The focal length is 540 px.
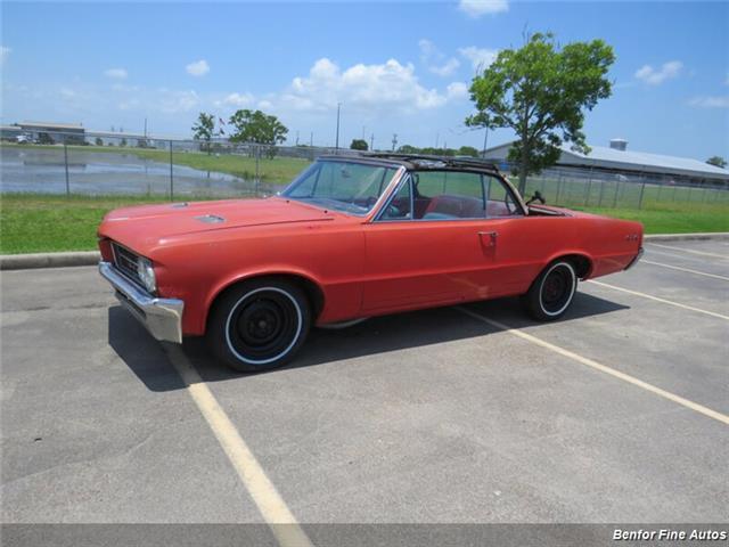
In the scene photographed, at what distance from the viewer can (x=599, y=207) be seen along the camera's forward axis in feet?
69.7

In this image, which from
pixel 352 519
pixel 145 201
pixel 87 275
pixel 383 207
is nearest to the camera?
pixel 352 519

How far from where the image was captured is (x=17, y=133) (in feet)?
45.7

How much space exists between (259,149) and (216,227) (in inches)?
471

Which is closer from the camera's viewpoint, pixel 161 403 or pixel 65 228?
pixel 161 403

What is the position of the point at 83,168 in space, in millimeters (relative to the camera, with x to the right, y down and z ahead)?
(-8801, -3303, 17031)

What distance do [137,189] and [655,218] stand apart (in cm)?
1614

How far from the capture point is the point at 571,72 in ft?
60.9

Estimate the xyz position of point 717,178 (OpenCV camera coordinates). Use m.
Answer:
(45.91, -12.39, 70.75)

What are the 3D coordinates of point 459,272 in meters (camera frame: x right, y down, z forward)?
(0.85, -0.01, 4.86)

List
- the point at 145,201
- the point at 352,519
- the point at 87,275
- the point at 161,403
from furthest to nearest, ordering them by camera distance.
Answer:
the point at 145,201 → the point at 87,275 → the point at 161,403 → the point at 352,519

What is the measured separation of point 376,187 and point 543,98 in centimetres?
1642

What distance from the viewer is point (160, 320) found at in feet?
11.7

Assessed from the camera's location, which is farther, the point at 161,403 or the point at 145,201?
the point at 145,201

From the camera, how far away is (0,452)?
2.87 metres

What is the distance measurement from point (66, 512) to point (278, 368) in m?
1.85

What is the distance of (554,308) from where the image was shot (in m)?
5.93

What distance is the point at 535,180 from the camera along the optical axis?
998 inches

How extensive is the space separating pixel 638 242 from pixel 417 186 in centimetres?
318

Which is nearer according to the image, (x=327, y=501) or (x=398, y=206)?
(x=327, y=501)

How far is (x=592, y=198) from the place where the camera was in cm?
2477

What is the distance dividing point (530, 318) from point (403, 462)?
3335 millimetres

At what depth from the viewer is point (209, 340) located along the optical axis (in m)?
3.86
